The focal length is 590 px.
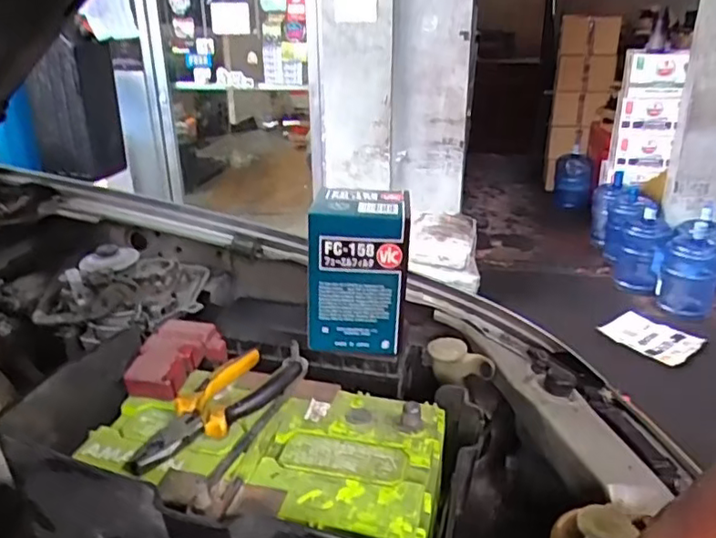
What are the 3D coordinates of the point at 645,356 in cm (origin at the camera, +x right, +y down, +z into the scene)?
(125.9, 38.5, 259.8)

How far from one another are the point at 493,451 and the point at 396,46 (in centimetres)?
236.3

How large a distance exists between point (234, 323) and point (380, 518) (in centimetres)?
32.5

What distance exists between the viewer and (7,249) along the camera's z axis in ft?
2.406

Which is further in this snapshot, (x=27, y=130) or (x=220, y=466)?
(x=27, y=130)

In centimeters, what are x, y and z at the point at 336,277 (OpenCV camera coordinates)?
(-2.2, 0.9, 59.9)

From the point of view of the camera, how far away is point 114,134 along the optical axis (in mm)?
1645

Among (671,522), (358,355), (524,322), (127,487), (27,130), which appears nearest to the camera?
(671,522)

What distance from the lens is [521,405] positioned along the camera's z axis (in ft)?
2.035

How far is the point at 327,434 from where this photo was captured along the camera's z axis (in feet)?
1.685

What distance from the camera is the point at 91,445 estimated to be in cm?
49.4

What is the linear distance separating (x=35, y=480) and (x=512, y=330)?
20.14 inches

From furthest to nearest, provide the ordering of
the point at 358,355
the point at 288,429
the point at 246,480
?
the point at 358,355 > the point at 288,429 > the point at 246,480

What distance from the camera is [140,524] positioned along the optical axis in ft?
1.433

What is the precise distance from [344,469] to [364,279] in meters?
0.194

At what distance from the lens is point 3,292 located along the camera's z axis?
751mm

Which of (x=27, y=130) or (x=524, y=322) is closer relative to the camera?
(x=524, y=322)

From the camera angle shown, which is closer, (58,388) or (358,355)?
(58,388)

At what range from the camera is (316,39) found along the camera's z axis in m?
2.790

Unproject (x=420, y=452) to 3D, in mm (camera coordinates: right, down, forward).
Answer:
(52, 153, 494)

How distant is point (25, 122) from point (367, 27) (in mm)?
1417

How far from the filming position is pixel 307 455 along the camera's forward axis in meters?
0.490

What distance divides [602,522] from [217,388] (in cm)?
33.8
